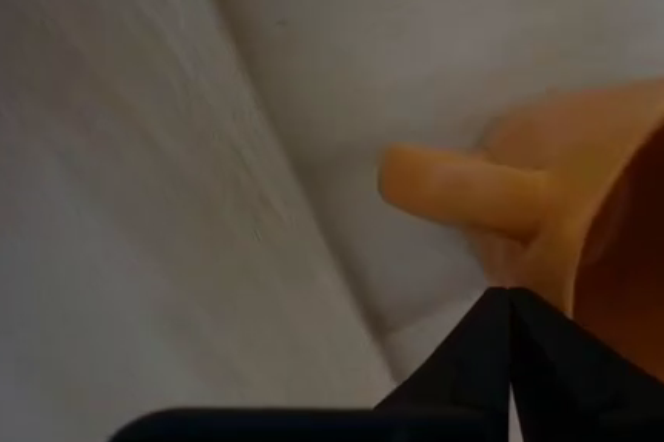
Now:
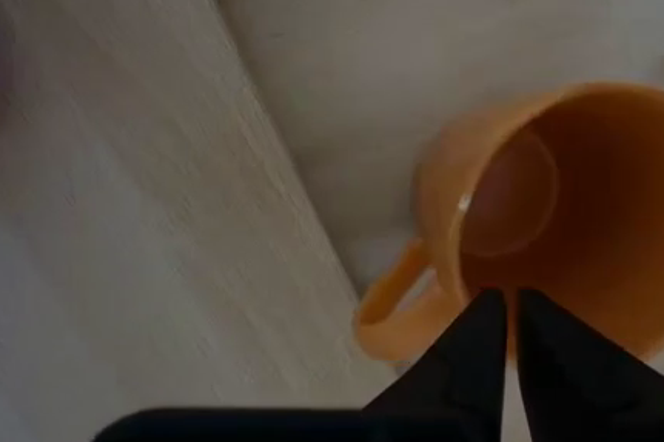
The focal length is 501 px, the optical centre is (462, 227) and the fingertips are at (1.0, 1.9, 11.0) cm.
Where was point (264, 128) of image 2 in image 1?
[261, 138]
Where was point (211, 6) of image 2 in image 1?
out of view
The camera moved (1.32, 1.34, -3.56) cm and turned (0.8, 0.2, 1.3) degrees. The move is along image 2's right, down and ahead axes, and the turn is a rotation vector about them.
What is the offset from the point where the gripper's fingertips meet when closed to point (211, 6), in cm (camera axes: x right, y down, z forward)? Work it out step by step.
Match in image 1: out of view, so can't triangulate
Estimated depth ≈ 14.7 cm
Right of the camera ≈ -7.5 cm
Down from the camera ≈ -6.6 cm
From the fingertips = (right, down, depth) − fingertips = (-7.5, -6.6, 14.7) − (1.0, 1.9, 11.0) = (-8.5, -8.5, 3.7) cm
Is that point where the fingertips would close? no
